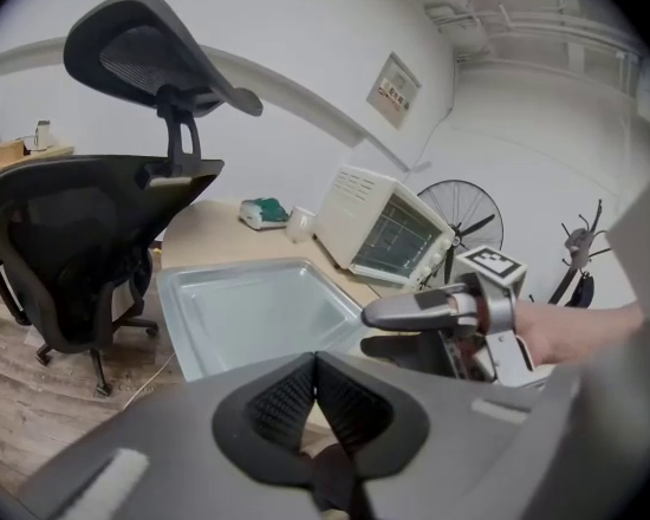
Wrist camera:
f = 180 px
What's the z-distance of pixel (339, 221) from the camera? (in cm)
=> 49.9 cm.
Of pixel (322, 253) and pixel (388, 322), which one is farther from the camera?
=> Pixel (322, 253).
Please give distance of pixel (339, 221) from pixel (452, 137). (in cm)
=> 189.1 cm.
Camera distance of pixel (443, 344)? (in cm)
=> 14.7 cm.
